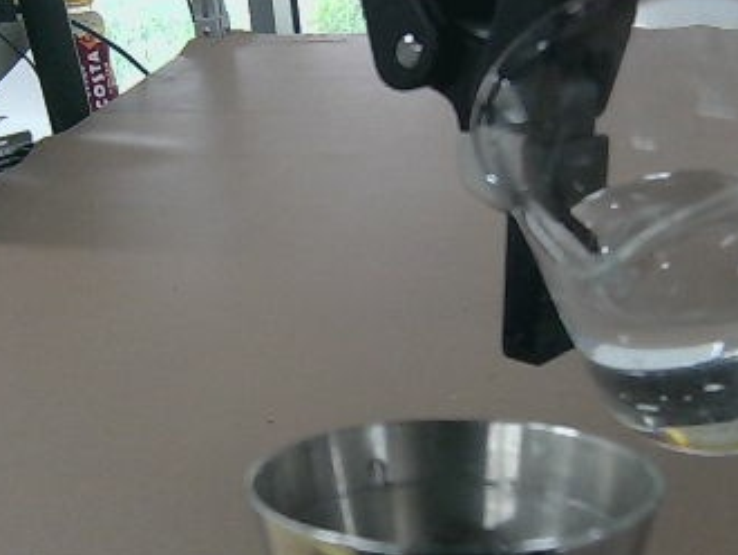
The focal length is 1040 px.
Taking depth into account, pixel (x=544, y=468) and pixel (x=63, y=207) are 0.705 m apart.
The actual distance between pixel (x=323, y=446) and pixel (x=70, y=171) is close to 0.774 m.
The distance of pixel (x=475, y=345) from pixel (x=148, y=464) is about 0.181 m.
